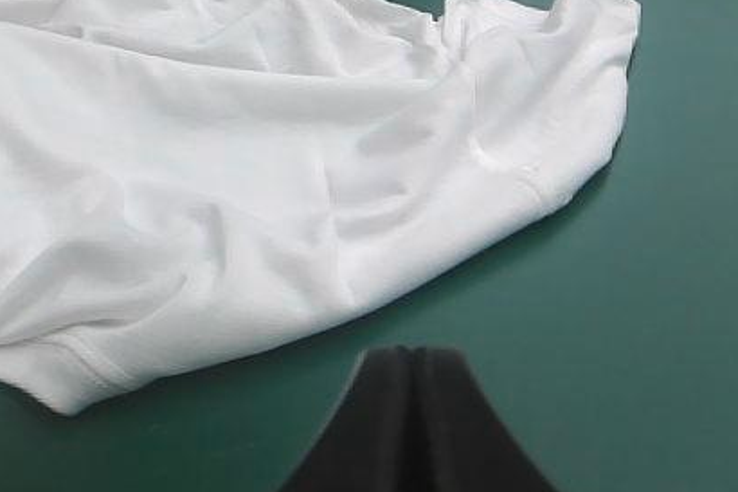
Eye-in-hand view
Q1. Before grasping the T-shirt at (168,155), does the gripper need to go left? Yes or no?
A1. Yes

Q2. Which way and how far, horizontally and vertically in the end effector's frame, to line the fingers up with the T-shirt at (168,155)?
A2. In the tool frame, pointing the fingers straight at the T-shirt at (168,155) calls for a shift of 0.109 m to the left and 0.064 m down.

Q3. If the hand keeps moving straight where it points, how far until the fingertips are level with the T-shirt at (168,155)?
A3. Measured along the approach axis, the fingertips are short of the T-shirt at (168,155) by 0.290 m.

